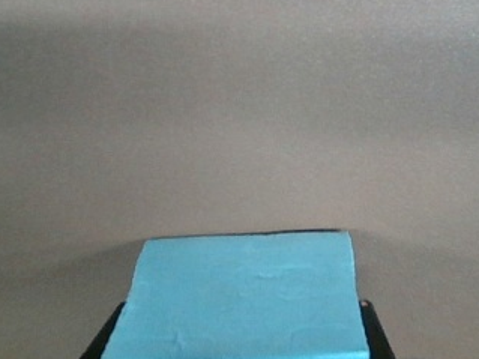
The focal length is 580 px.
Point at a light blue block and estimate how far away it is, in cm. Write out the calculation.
Position in the image: (236, 358)
Endpoints: (105, 350), (368, 350)
Size in the image = 368 - 105 = 263 px
True size ≈ 5.6 cm
Distance from the camera = focal length · true size / size in the image = 580 · 5.6 / 263 = 12.3 cm
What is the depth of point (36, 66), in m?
0.164
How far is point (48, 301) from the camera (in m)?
0.178
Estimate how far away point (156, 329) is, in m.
0.129
